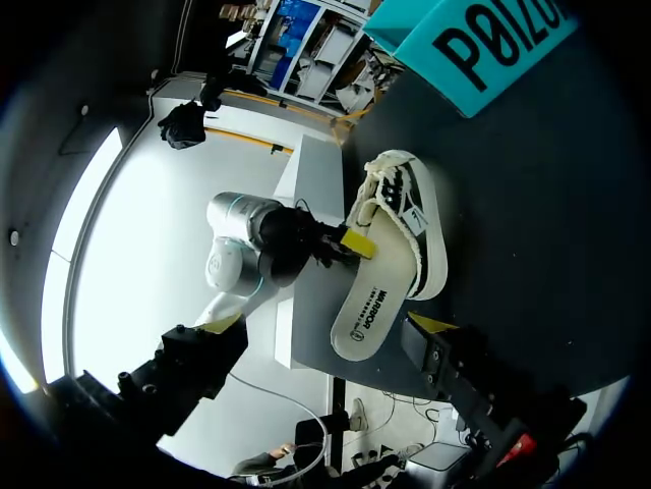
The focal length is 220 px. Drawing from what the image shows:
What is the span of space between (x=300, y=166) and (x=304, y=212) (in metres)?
0.296

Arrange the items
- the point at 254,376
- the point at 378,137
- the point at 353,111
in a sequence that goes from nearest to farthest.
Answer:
1. the point at 378,137
2. the point at 254,376
3. the point at 353,111

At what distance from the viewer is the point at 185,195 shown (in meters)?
1.548

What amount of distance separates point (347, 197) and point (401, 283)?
0.375m

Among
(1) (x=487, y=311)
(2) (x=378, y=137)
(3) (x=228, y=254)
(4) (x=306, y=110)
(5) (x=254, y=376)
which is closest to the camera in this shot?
(1) (x=487, y=311)

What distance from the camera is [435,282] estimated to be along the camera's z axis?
0.237 m

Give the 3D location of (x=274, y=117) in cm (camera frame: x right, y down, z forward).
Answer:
(-56.4, -133.3, 196.6)

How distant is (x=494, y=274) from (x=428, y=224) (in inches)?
4.25

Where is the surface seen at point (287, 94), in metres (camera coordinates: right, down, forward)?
(-0.441, -1.652, 1.948)

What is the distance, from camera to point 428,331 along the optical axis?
0.253 feet

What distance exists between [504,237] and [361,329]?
19.2cm

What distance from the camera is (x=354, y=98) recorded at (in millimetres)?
2057

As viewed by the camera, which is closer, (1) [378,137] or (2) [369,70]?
(1) [378,137]

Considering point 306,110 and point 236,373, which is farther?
point 306,110

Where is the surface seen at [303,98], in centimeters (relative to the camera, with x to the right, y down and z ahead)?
(-26.4, -163.7, 203.0)

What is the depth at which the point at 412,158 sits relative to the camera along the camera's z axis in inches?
11.88

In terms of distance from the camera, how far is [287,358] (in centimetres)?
119.9

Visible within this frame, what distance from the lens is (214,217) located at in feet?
1.329

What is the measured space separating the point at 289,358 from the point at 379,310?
1183 mm

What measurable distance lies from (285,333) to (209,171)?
1551 millimetres

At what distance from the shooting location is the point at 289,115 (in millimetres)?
2044

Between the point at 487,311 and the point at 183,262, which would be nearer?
the point at 487,311

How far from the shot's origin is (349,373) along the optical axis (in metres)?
0.386
